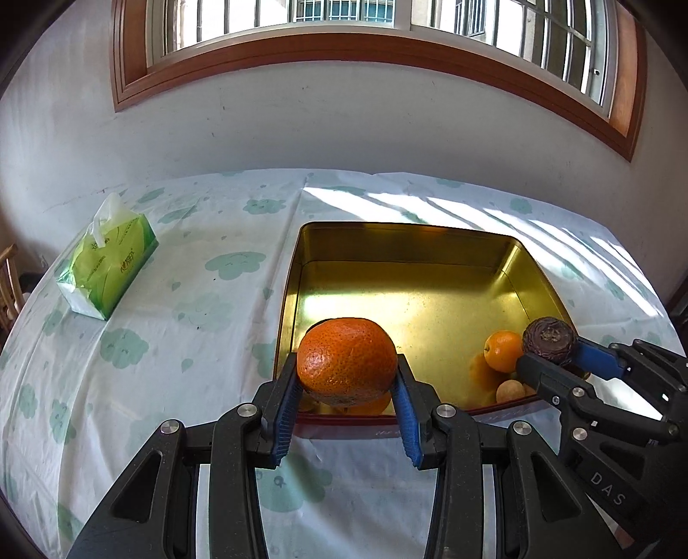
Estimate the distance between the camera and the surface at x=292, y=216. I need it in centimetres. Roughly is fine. 33
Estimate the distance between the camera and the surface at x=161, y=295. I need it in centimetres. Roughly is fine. 23
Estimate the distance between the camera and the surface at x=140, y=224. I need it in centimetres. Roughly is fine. 25
